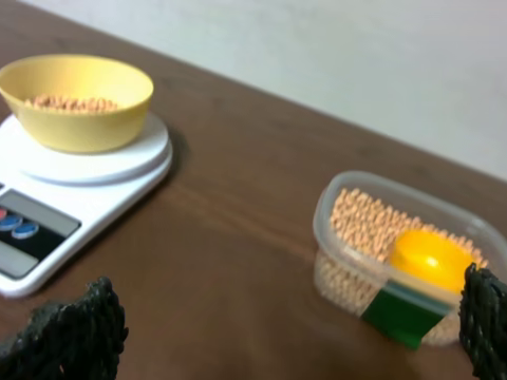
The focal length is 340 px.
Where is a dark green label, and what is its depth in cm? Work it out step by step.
Pixel: (405, 311)
Edge pixels: (378, 294), (430, 328)
Span in pixels = √((430 - 378)² + (328 - 294)²) = 62 px
Physical span ≈ 4.6 cm
Distance = focal length × physical span / span in pixels = 340 × 4.6 / 62 = 25.2 cm
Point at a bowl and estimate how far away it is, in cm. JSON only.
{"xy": [78, 77], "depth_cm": 33.5}
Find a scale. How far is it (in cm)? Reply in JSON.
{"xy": [36, 196], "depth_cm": 26.6}
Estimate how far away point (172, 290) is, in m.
0.255
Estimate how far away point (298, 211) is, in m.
0.365
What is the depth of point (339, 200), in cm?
29.3
